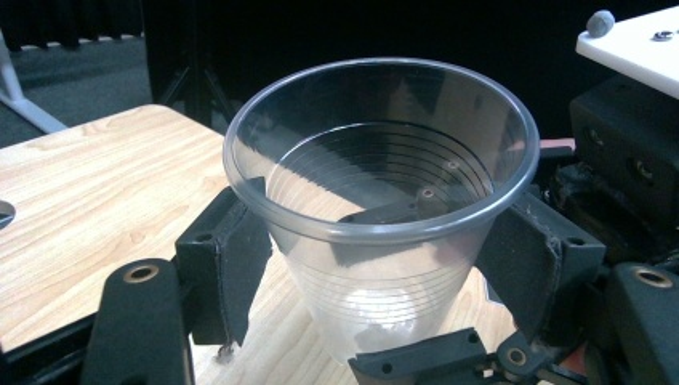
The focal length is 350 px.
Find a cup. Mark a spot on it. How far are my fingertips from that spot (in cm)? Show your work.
Where the fingertips would meet: at (369, 216), depth ≈ 11.4 cm
Cup: at (388, 143), depth ≈ 13.8 cm
Forward = object depth − fingertip depth = 13.8 − 11.4 = 2.4 cm
Right of the fingertips ≈ 1.0 cm
Down from the fingertips ≈ -2.7 cm
Total distance = √(forward² + right² + down²) = √(2.4² + 1.0² + (-2.7)²) = 3.7 cm
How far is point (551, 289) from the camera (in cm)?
7.5
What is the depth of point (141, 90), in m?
1.729
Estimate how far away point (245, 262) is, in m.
0.087
